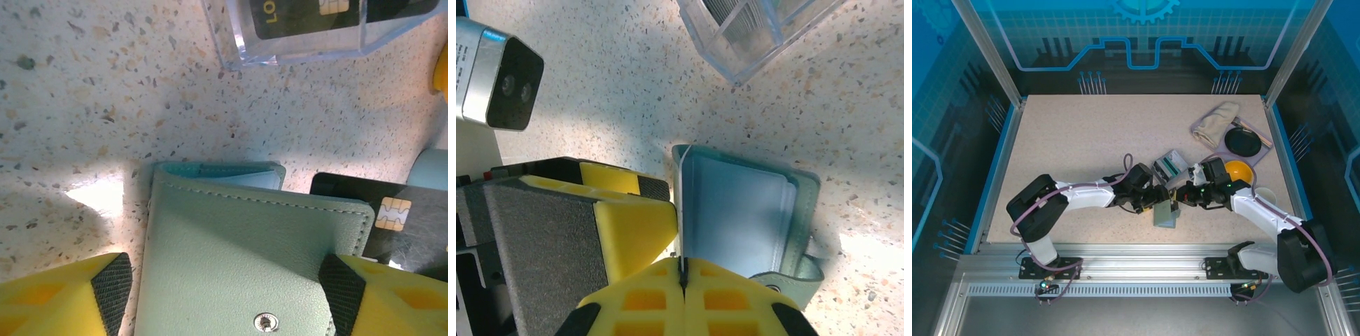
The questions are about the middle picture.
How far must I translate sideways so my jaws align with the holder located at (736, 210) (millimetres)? right: 30 mm
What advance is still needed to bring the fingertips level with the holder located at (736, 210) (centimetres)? around 6.4 cm
